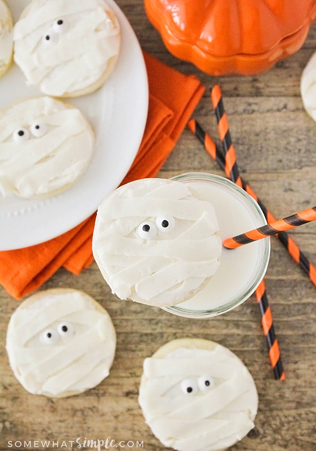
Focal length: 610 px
Prompt: Give me the range from the camera to the glass jar rim seen at (263, 247). Answer in centimetres. Leave out the unit.
Response: 36.4

Prompt: What distance separates the mummy sugar cookie seen at (155, 241) from the camera, in centimetres? Leave out the unit.
Response: 32.0

Prompt: What is the direct line distance between the glass jar rim seen at (263, 247) and the glass jar seen at (234, 260), in centimetres? Leave out the unit.
Response: 1.9

Prompt: Depth to the glass jar seen at (234, 260), please. Answer in centimetres. Leave out the unit.
Response: 36.3

